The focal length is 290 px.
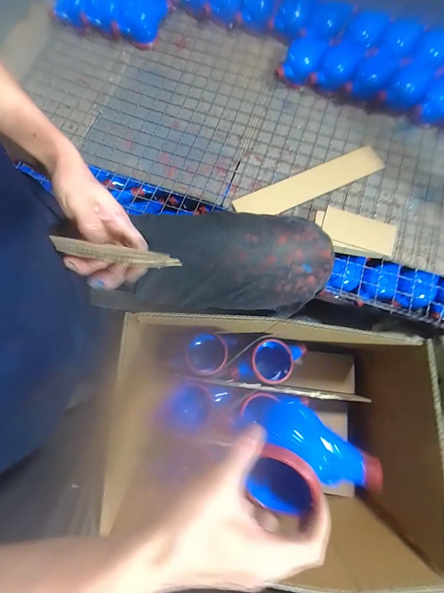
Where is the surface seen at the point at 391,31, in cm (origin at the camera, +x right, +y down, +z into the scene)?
(37.0, -57.8, 58.5)

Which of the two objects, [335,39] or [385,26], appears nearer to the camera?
[385,26]

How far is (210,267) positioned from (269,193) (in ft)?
1.221

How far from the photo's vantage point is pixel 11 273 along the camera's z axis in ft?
0.710

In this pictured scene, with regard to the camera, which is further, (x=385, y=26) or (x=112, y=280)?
(x=385, y=26)

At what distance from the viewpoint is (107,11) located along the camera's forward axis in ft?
2.296

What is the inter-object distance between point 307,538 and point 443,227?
645 millimetres

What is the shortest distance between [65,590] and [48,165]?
14.95 inches

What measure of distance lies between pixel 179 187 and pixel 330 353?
492 millimetres

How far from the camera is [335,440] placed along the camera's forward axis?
29.4cm

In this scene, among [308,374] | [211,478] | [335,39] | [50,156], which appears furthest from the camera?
[335,39]

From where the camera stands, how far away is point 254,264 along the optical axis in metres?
0.340

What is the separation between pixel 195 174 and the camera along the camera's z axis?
2.215ft

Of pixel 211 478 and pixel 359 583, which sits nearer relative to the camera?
pixel 211 478

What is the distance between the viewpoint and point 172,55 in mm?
748

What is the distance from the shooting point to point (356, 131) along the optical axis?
673 millimetres

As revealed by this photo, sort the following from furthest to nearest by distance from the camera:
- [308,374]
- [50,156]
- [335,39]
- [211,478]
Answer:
1. [335,39]
2. [308,374]
3. [50,156]
4. [211,478]

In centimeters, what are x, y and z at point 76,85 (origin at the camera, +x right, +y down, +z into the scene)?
(-37.6, -54.8, 73.0)

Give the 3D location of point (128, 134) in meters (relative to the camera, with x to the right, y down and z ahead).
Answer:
(-0.230, -0.402, 0.698)

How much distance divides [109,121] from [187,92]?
0.704 ft

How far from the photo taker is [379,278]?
595 mm

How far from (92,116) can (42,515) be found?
79.5 cm

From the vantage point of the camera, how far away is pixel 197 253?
36.8cm
